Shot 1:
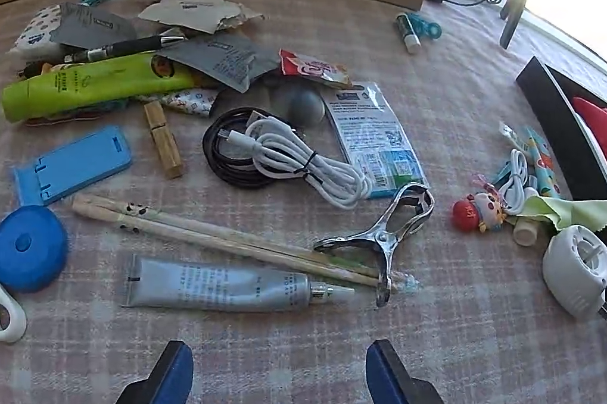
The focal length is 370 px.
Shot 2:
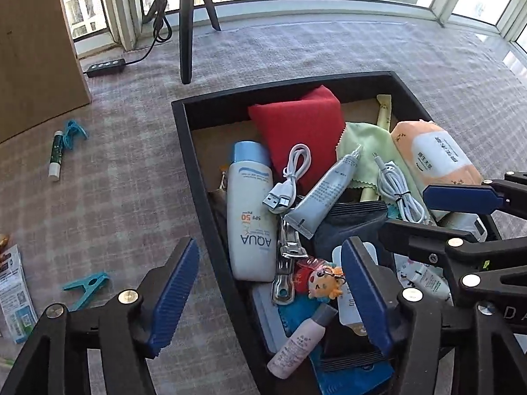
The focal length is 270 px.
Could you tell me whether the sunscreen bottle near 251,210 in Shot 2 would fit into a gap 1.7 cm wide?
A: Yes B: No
B
